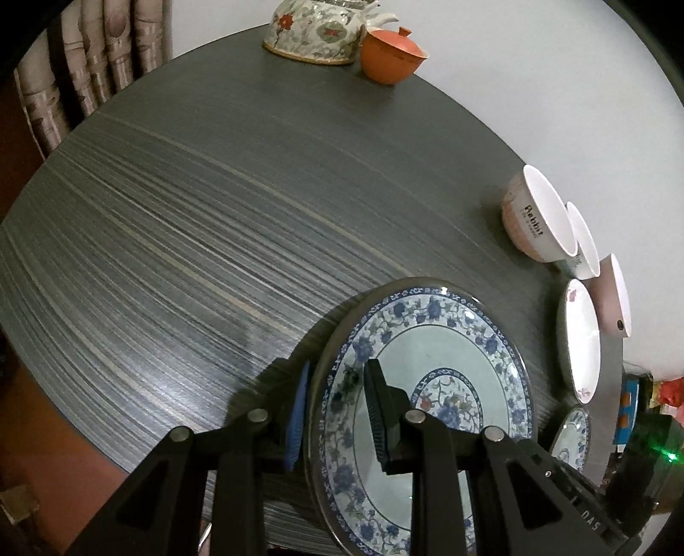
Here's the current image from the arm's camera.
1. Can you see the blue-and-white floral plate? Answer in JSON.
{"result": true}
